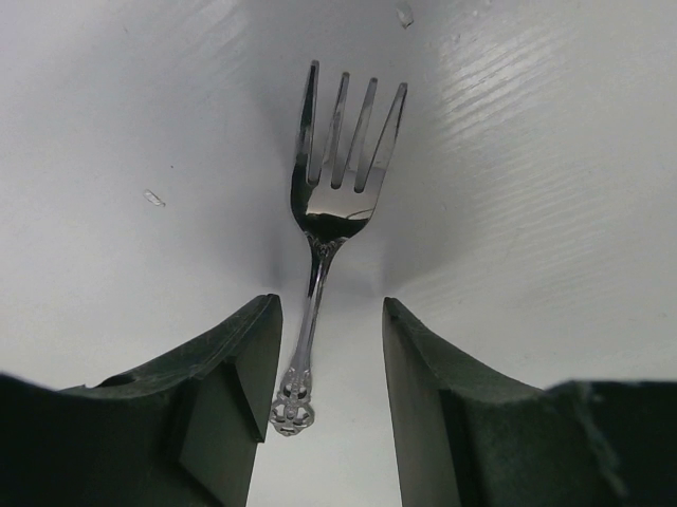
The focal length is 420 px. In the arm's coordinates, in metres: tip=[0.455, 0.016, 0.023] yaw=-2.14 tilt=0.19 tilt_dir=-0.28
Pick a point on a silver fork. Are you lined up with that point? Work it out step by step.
Silver fork: pixel (334, 195)
Where the gripper would land: (332, 287)
Error right in the picture ~ 0.003 m
Error up in the picture ~ 0.042 m
Picture right, in the arm's axes = (cos(yaw), sin(yaw)) = (cos(-2.14), sin(-2.14)) = (-0.539, -0.842)
Picture up, in the arm's axes = (-sin(yaw), cos(yaw)) = (0.842, -0.539)
Move = error right * picture right + error up * picture up = 0.003 * (-0.539, -0.842) + 0.042 * (0.842, -0.539) = (0.034, -0.025) m
New position = tip + move = (0.455, 0.016) + (0.034, -0.025) = (0.489, -0.009) m
Length of the move = sqrt(0.034**2 + (-0.025)**2) = 0.042 m
Lined up (within 0.02 m)? 0.042 >= 0.02, so no
